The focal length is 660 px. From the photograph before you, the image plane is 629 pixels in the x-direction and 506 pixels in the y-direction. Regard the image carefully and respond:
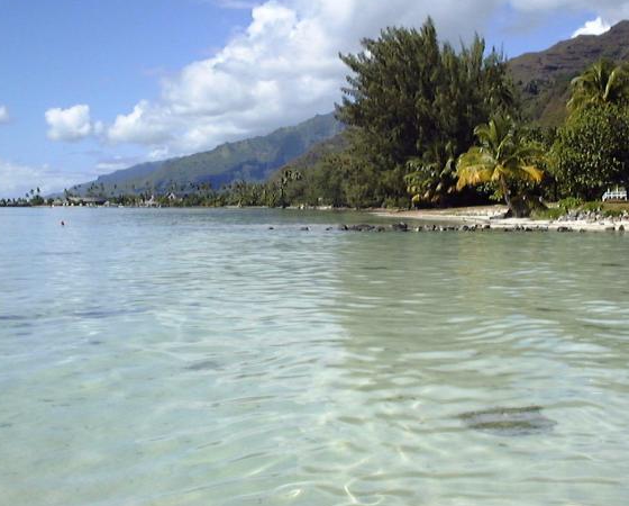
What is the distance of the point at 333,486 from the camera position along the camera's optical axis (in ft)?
14.6

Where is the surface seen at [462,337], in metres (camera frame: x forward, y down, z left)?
(9.10, 1.16, -2.02)

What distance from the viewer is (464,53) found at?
2884 inches

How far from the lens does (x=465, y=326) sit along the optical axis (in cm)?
991

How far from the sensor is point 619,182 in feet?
158

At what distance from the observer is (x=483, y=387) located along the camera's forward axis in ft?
21.9

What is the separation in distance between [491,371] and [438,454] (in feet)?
8.35

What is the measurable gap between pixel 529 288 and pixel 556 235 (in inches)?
804

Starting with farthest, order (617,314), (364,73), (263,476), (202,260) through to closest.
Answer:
(364,73), (202,260), (617,314), (263,476)

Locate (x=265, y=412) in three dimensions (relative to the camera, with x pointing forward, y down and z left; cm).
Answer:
(600, 142, 44)

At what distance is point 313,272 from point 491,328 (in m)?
8.62

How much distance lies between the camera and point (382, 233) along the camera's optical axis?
120 ft

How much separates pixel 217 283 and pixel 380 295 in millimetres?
4355

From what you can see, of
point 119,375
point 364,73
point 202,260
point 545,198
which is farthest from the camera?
point 364,73

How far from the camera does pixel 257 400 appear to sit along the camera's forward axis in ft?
20.7

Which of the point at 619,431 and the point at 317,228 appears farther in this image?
the point at 317,228

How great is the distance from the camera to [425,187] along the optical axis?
67.3m

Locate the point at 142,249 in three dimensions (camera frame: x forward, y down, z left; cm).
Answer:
(2860, -18, 743)

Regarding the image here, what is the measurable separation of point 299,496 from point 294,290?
10106 mm

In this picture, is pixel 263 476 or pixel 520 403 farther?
pixel 520 403

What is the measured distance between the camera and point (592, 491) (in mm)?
4263

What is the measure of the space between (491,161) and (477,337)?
137ft

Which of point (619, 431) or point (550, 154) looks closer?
point (619, 431)
